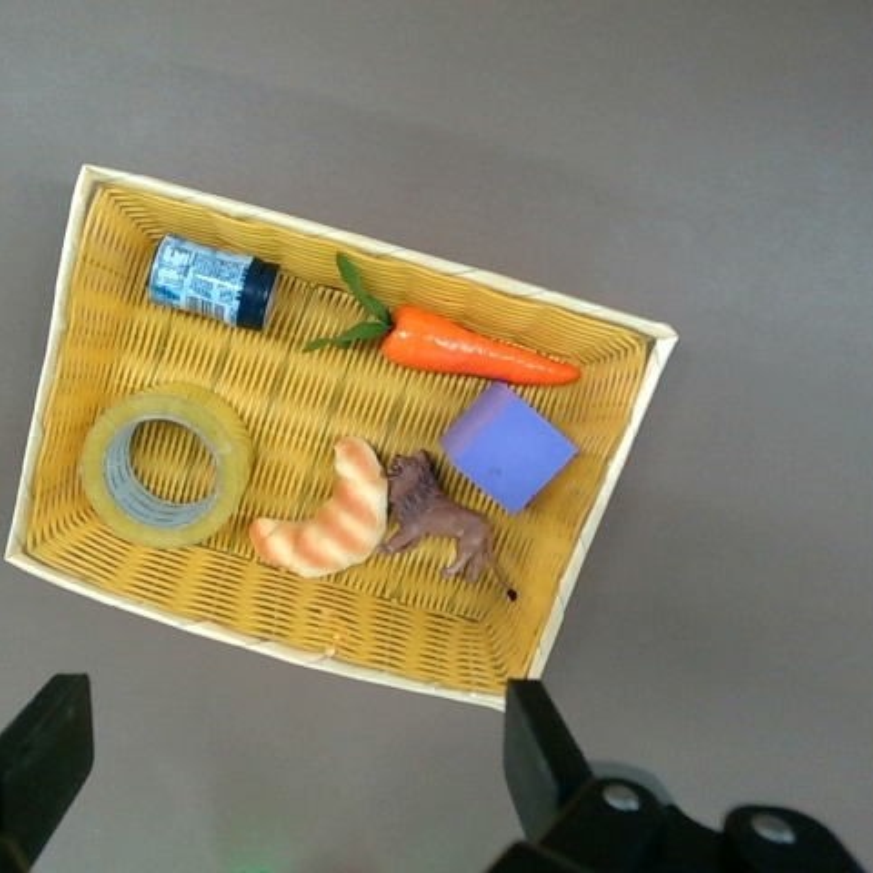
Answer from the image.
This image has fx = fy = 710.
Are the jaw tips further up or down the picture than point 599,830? up
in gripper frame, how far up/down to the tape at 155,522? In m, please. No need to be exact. down by 0.04
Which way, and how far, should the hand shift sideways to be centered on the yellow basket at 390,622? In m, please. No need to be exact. right by 0.04
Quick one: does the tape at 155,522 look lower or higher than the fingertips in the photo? higher
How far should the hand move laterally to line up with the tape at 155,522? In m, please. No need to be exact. left by 0.13
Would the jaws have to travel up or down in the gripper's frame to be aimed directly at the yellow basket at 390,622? down
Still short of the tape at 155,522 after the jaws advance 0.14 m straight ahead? yes
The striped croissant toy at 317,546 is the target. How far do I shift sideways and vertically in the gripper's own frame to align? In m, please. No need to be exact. left by 0.01, down by 0.06
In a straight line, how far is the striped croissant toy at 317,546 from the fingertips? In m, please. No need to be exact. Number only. 0.35
